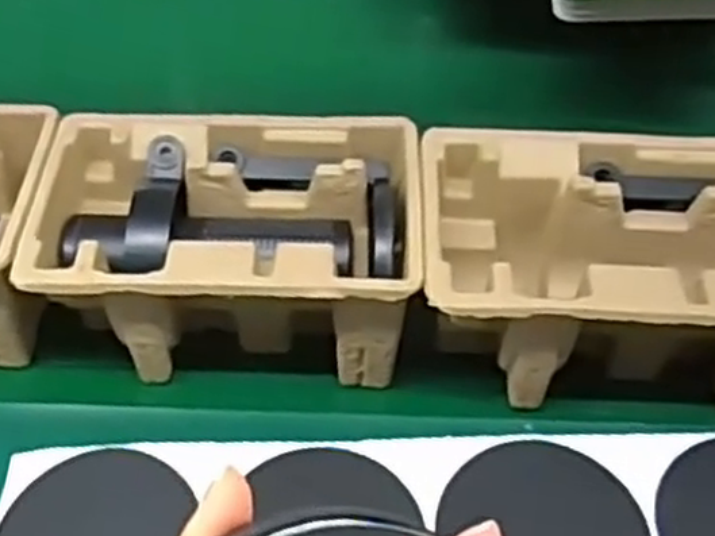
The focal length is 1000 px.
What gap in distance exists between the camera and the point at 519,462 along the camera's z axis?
48.7 cm

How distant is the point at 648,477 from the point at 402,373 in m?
0.186

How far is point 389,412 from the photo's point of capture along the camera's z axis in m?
0.616

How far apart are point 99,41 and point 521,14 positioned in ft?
1.729

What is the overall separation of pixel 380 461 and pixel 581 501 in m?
0.095

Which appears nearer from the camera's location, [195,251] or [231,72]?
[195,251]

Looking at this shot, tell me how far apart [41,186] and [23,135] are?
0.260ft

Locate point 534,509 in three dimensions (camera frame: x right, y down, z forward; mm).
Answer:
(81, 112, 473)

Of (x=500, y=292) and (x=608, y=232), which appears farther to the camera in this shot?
(x=608, y=232)

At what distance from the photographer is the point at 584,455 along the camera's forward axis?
1.619 ft

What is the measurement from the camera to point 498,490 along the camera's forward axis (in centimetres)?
47.5

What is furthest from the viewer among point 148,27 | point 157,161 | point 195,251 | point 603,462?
point 148,27

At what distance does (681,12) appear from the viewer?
2.452 feet

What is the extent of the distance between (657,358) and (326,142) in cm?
23.8

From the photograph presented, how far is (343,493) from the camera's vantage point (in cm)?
47.8

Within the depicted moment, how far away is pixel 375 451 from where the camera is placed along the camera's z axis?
0.489 metres

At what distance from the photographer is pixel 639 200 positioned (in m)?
0.618

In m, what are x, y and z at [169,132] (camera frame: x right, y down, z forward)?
(-0.117, -0.084, 0.615)

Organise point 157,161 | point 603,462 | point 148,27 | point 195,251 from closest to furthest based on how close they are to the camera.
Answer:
1. point 603,462
2. point 195,251
3. point 157,161
4. point 148,27

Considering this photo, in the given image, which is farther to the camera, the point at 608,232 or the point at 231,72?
the point at 231,72

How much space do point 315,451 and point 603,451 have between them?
139 mm

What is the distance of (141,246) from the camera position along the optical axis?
0.564 meters

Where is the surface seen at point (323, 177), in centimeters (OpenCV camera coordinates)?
(-2.1, -5.5, 60.9)
